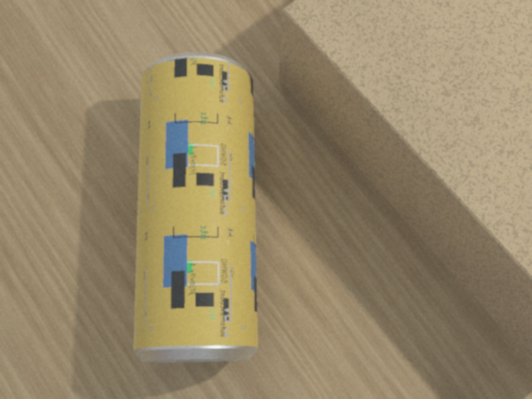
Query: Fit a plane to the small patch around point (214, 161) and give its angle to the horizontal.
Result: 20 degrees.
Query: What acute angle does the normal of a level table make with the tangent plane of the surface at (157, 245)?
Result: 58 degrees.
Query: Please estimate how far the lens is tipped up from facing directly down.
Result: 15 degrees.
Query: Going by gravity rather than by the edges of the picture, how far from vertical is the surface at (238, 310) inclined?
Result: 44 degrees.
